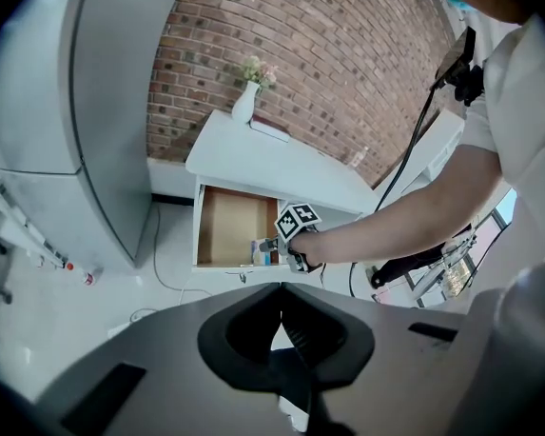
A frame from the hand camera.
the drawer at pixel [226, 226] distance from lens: 566 mm
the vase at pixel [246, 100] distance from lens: 589 mm
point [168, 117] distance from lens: 626 mm
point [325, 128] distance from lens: 907 mm
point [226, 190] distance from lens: 582 mm
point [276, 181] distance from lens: 440 mm
